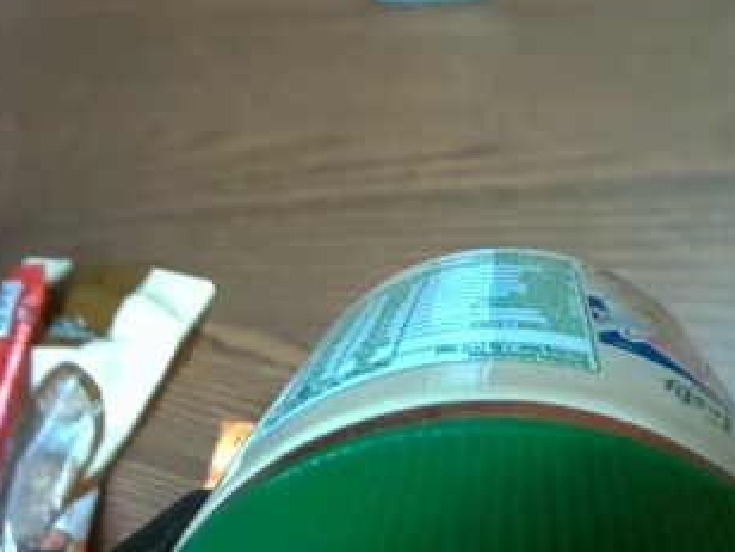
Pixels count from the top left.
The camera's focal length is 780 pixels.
- Give me the range from the camera to the point at (144, 123). Answer in centimeters.
- Approximately 54.0cm.
- Report the depth value at the point at (564, 146). Answer in centimeters.
- Approximately 38.7cm.
- Estimate the true distance between the point at (144, 123) and the point at (380, 342). Answer in centimeters.
- Approximately 48.5cm.
